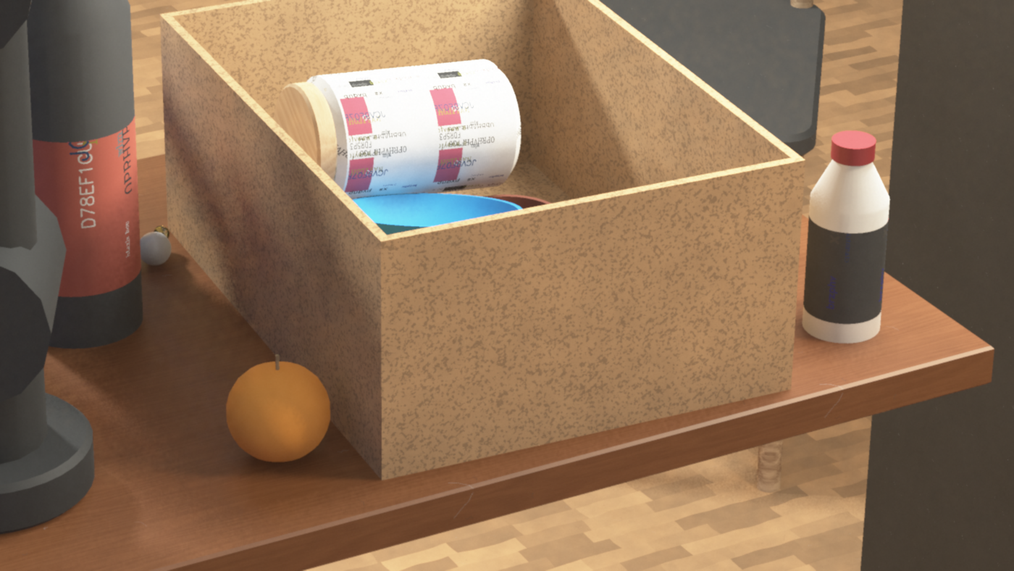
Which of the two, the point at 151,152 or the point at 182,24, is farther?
the point at 151,152

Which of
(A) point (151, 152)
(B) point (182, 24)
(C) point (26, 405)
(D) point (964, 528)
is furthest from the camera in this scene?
(A) point (151, 152)

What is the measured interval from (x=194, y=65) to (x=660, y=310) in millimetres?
392

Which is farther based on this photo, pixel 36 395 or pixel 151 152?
pixel 151 152

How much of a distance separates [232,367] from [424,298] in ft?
0.745

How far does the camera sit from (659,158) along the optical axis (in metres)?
2.288

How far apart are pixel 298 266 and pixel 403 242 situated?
159 millimetres

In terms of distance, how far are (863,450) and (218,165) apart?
179.0cm

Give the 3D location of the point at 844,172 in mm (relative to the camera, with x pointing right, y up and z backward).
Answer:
(229, 76, -2200)

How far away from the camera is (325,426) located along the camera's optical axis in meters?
2.074

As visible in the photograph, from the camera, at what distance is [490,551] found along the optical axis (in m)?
3.688

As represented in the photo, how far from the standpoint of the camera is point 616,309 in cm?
209.1

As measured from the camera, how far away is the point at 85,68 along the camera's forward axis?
213.0cm

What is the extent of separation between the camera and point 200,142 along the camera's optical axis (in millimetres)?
2280

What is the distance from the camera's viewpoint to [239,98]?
2187mm

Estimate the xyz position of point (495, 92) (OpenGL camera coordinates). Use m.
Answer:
(-0.008, 0.133, -2.234)

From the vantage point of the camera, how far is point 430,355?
2044 mm
